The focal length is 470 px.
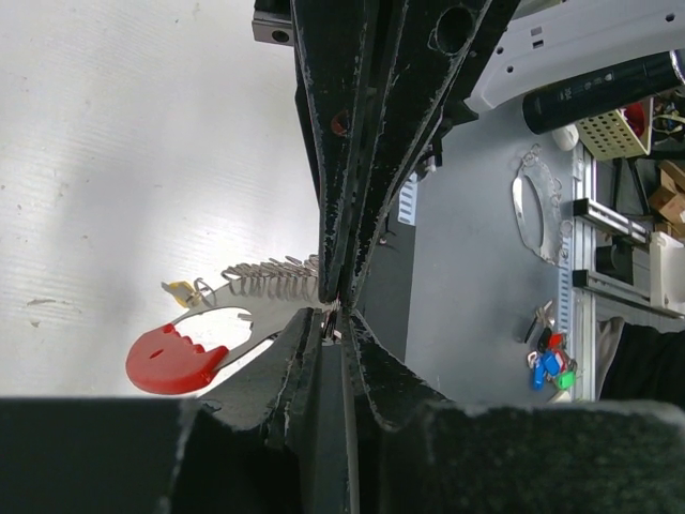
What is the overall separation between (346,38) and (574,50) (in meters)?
0.34

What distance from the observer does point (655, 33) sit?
1.121ft

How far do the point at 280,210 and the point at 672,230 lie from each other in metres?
3.33

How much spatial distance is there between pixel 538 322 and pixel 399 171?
0.66 meters

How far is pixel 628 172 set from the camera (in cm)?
284.9

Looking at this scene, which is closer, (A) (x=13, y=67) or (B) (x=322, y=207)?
(B) (x=322, y=207)

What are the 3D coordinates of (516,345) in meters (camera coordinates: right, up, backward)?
(0.249, -0.127, -0.668)

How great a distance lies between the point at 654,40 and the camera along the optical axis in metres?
0.35

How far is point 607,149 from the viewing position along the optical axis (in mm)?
846

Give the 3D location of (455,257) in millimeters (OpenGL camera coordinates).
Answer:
(147, -1, -609)

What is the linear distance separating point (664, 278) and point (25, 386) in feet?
3.44

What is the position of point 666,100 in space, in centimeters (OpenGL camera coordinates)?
(215.7, 104.4, -309.7)

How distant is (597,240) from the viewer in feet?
2.78

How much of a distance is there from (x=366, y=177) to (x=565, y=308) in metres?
0.74

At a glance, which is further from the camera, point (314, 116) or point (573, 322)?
point (573, 322)

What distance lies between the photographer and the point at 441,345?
1.893ft

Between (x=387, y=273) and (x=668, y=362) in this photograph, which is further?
(x=668, y=362)

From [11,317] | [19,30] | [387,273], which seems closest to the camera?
[11,317]

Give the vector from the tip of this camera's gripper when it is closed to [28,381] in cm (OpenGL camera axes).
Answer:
(-22.0, -6.9, -17.5)

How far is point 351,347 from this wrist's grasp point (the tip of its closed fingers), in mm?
43

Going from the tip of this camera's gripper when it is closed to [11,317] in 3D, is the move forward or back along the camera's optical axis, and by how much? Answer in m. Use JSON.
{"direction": "forward", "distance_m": 0.173}

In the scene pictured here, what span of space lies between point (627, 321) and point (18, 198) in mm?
1098

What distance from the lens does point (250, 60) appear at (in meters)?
0.46

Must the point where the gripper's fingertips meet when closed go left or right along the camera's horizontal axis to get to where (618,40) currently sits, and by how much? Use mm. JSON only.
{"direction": "right", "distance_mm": 214}

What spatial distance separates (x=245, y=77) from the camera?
0.45 m

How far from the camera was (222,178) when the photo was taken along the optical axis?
427 mm

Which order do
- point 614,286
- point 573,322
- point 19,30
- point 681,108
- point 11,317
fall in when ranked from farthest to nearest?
1. point 681,108
2. point 614,286
3. point 573,322
4. point 19,30
5. point 11,317
